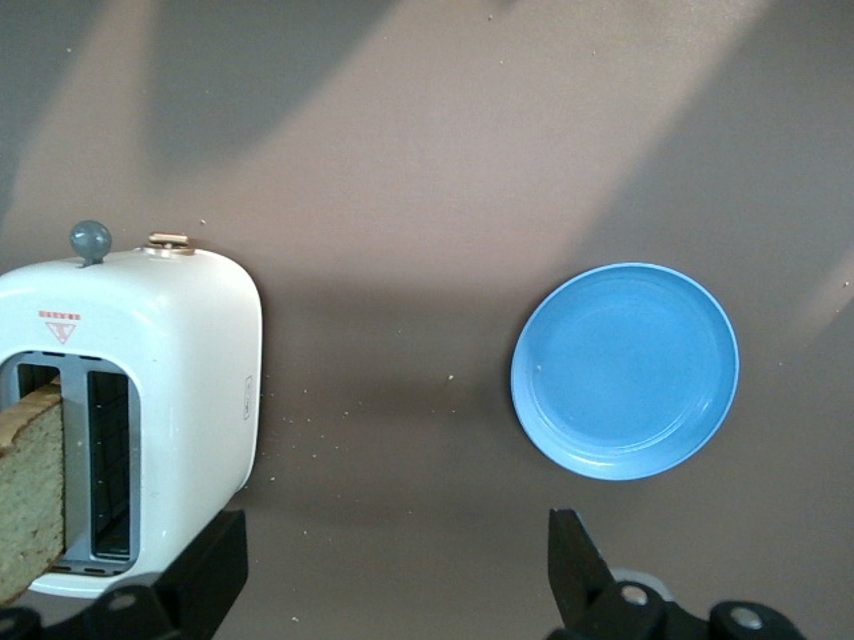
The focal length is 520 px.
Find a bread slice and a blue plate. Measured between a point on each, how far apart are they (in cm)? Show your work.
Bread slice: at (31, 423), depth: about 29.0 cm
Blue plate: at (623, 376), depth: about 47.2 cm
Difference across the image: about 40.2 cm
Depth difference = 47.2 - 29.0 = 18.2 cm
Distance = sqrt(difference across the image^2 + depth difference^2) = sqrt(40.2^2 + 18.2^2) = 44.1 cm
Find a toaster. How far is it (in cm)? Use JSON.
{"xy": [147, 332], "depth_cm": 30.3}
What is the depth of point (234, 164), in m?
0.441
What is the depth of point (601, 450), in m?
0.482
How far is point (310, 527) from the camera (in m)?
0.510
